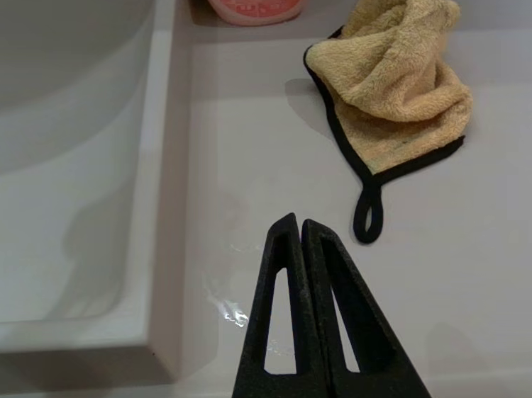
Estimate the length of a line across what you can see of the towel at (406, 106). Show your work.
Physical span ~ 10.4 cm
Edge pixels: (331, 128), (468, 88)
Apparent span = sqrt((468 - 331)**2 + (128 - 88)**2) = 143 px
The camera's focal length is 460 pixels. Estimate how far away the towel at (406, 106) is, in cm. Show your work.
Depth = focal length * physical span / apparent span = 460 * 10.4 / 143 = 33.5 cm
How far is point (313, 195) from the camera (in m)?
0.32
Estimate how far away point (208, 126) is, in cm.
36.2
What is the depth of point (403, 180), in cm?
32.9
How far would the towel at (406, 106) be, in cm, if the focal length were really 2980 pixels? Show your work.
Depth = focal length * physical span / apparent span = 2980 * 10.4 / 143 = 216.7 cm
